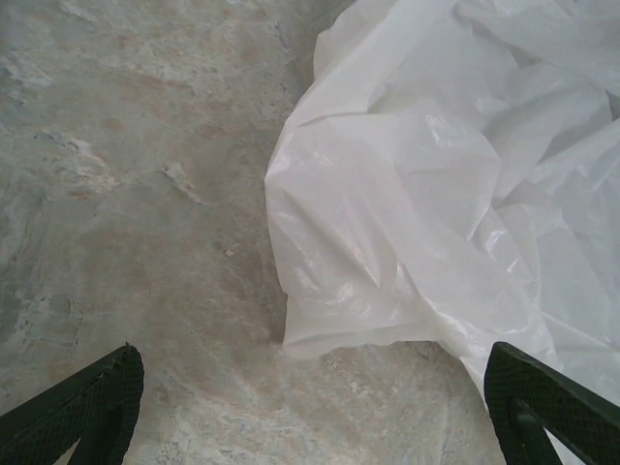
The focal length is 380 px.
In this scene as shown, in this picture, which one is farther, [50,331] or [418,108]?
[418,108]

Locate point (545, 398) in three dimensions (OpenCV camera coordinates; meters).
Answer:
(0.045, 0.031, 0.071)

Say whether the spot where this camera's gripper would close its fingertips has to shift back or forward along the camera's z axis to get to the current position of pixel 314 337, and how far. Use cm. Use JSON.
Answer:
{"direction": "forward", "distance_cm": 6.5}

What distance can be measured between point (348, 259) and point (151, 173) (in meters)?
0.09

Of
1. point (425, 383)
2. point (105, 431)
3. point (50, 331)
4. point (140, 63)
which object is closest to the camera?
point (105, 431)

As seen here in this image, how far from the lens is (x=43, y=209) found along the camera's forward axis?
143 mm

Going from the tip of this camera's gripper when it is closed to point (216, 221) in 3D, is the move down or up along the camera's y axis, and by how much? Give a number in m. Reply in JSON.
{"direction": "up", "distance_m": 0.039}

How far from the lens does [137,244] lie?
0.15 meters

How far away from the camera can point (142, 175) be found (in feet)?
0.54

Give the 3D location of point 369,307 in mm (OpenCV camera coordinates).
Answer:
(24, 29, 151)

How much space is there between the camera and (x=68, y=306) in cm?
13.8

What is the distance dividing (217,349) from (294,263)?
0.05 meters

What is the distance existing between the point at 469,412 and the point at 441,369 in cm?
2.9

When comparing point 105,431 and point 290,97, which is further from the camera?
point 290,97

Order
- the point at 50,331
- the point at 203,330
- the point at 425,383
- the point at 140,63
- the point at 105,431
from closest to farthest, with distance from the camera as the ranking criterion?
1. the point at 105,431
2. the point at 50,331
3. the point at 203,330
4. the point at 140,63
5. the point at 425,383

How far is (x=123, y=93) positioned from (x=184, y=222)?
0.215 ft

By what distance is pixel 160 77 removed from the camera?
181 mm

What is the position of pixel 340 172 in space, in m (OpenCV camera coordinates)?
(0.012, -0.024, 0.148)

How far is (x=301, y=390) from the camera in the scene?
0.17 m

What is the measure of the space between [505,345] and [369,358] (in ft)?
0.35

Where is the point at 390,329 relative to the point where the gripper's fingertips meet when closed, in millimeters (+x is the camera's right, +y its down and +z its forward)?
(33, 7, 61)

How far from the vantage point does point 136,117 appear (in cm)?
17.0

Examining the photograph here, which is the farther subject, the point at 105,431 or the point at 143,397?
the point at 143,397

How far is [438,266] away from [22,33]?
0.20 metres

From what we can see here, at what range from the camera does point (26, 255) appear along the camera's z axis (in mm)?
136

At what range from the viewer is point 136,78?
0.17m

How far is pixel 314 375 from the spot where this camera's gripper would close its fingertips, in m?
0.08
